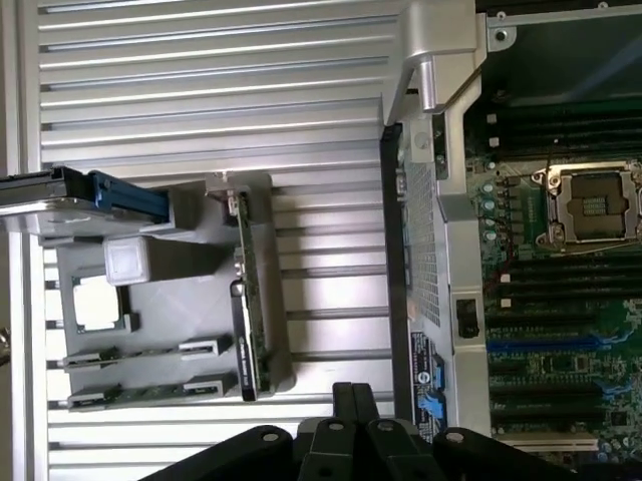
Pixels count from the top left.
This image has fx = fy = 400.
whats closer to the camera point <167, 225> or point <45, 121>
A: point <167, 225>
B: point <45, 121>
A
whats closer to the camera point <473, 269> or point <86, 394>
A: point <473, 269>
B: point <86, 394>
A
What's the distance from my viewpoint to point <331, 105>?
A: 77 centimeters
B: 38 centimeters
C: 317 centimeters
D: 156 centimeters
B
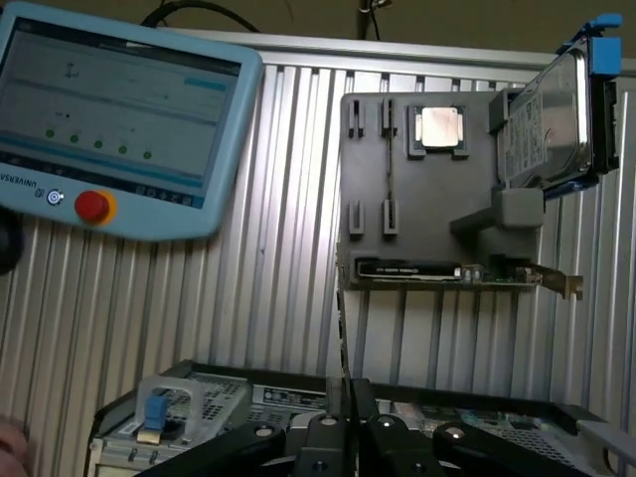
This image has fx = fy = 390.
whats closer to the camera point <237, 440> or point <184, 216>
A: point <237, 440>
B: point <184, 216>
A
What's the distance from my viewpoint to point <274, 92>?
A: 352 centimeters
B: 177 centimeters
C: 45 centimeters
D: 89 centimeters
C
